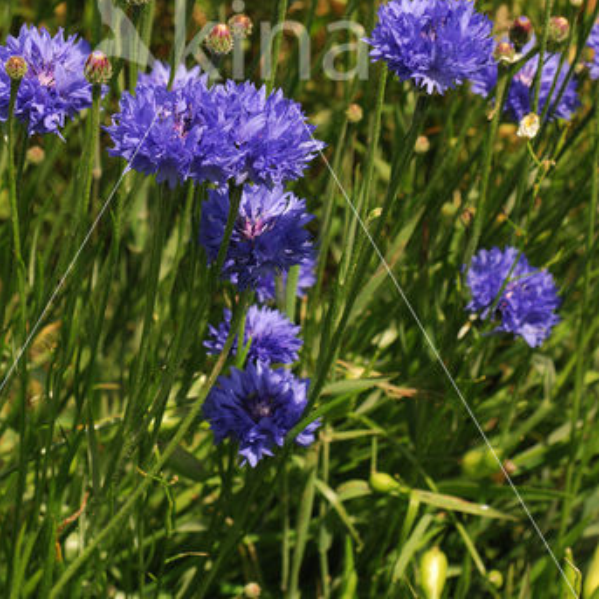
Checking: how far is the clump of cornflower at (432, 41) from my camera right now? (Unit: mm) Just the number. 703
